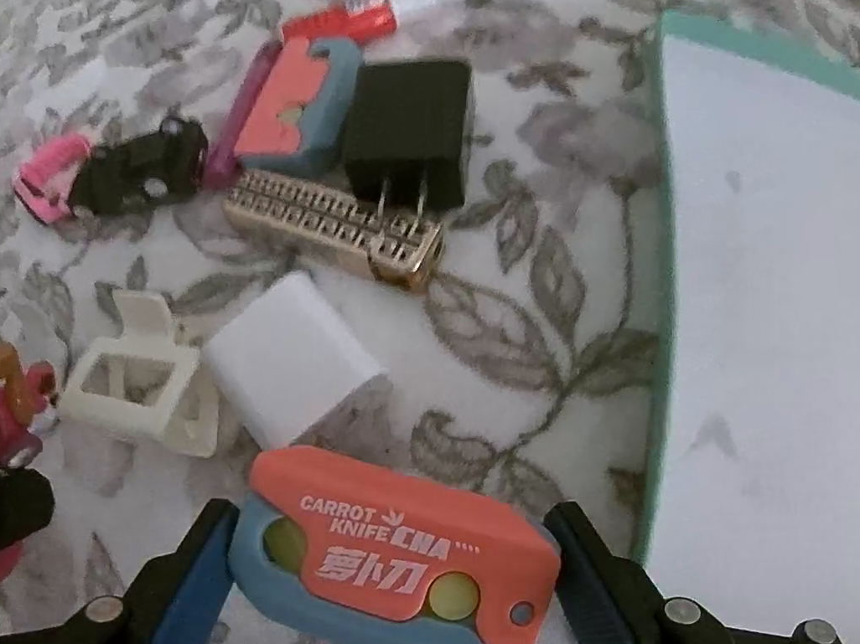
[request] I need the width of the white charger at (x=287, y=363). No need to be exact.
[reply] 40 mm
